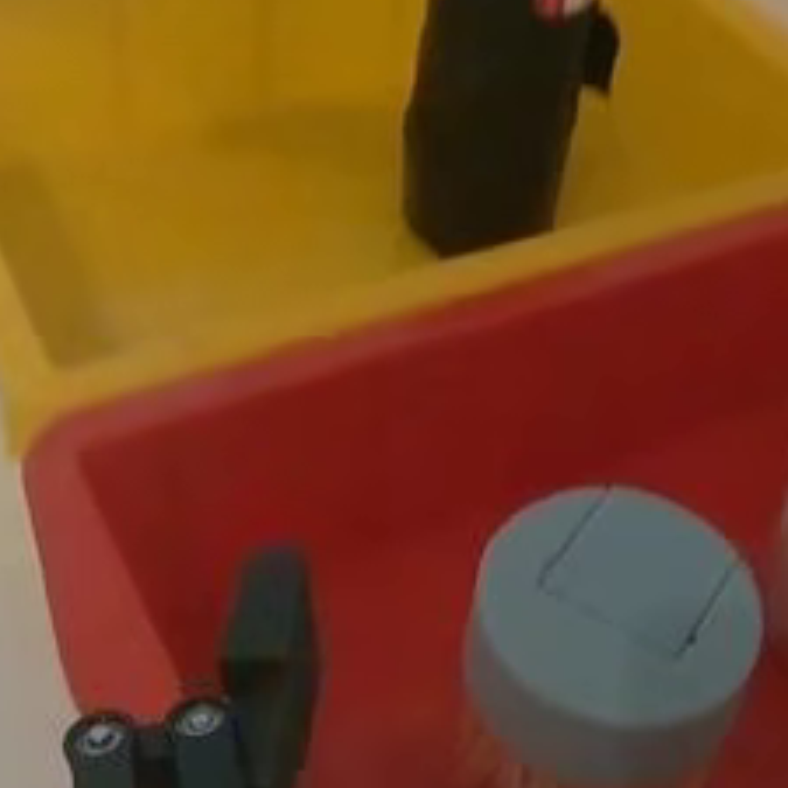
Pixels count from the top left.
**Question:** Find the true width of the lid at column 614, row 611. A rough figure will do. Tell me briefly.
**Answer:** Probably around 46 mm.

